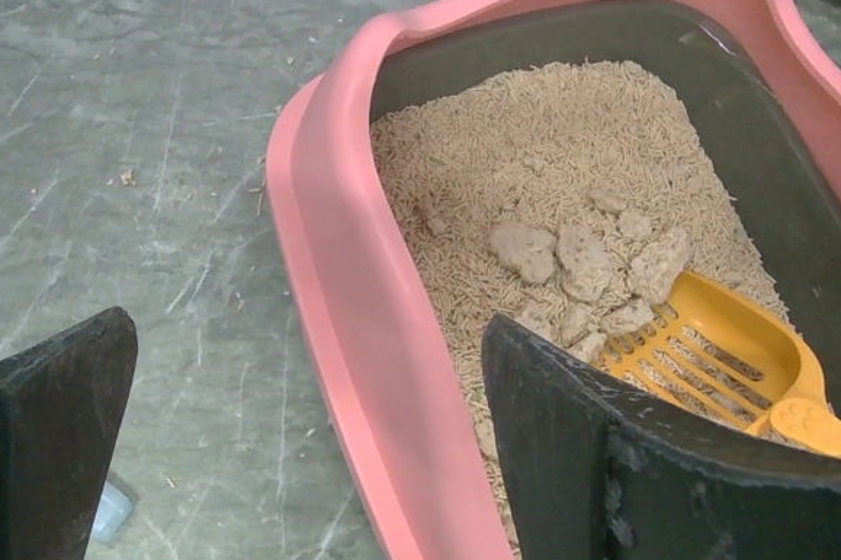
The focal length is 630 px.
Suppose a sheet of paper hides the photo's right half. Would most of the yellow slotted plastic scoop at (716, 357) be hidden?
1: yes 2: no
1
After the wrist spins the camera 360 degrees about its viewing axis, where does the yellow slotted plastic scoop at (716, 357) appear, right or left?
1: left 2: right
2
